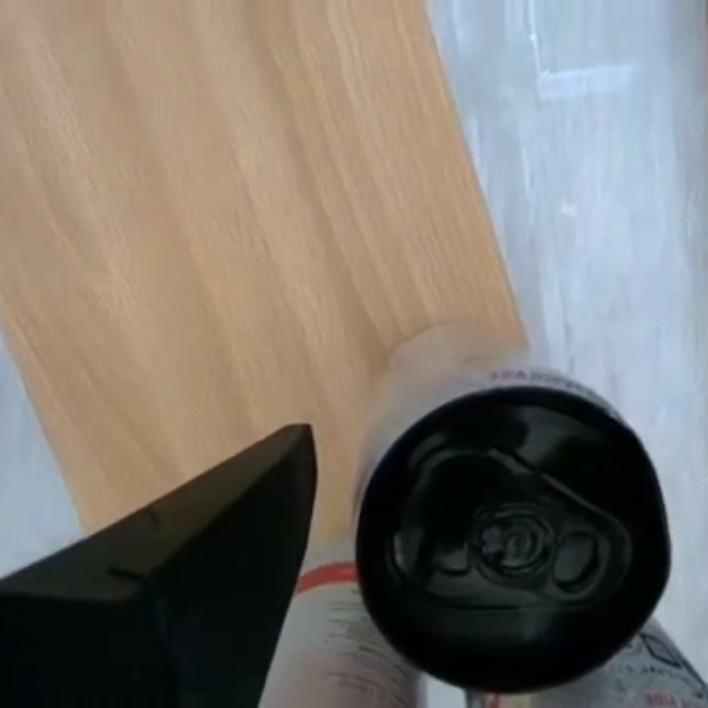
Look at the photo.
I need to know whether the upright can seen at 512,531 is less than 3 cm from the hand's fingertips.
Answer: yes
